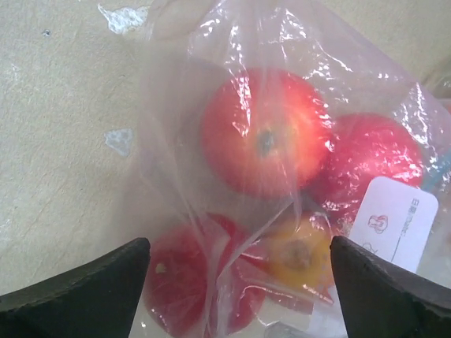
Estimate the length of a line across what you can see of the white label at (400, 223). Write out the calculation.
True size ≈ 3.8 cm
Edge pixels: (360, 208), (428, 235)
Size in pixels = √((428 - 360)² + (235 - 208)²) = 73 px
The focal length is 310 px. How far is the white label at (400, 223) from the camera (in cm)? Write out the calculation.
Depth = focal length × true size / size in pixels = 310 × 3.8 / 73 = 16.1 cm
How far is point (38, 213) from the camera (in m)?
0.18
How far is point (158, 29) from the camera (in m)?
0.18
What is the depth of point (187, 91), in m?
0.20
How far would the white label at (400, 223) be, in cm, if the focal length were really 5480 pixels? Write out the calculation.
Depth = focal length × true size / size in pixels = 5480 × 3.8 / 73 = 285.3 cm
